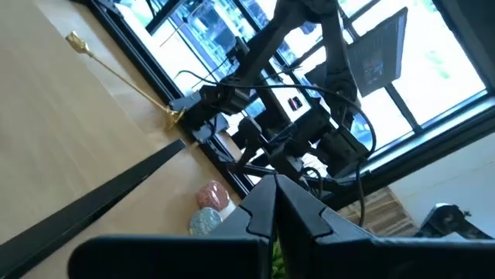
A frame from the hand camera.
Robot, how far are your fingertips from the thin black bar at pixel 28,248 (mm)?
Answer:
123 mm
